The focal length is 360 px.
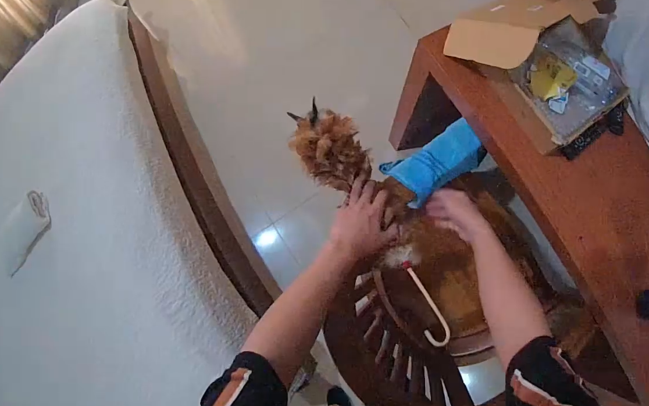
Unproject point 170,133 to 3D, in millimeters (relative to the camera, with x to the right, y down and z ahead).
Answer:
(-583, -237, 1223)

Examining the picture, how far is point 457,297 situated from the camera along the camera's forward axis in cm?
97.5

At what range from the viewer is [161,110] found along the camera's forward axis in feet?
4.15

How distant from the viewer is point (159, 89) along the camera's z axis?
135.3cm

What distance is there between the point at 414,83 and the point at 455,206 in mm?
383

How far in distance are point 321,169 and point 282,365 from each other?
33.2cm

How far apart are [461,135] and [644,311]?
1.954 feet

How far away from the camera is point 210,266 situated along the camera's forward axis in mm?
1015

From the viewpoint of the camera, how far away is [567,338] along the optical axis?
0.59 meters

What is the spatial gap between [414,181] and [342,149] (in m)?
0.16

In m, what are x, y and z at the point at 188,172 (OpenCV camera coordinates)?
(-0.482, -0.096, 1.186)

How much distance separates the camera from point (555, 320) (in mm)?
627

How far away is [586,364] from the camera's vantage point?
0.57 m

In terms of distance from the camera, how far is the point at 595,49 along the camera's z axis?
21.57 inches

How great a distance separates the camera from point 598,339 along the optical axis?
55.9 centimetres

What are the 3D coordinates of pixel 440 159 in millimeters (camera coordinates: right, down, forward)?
(223, -84, 662)
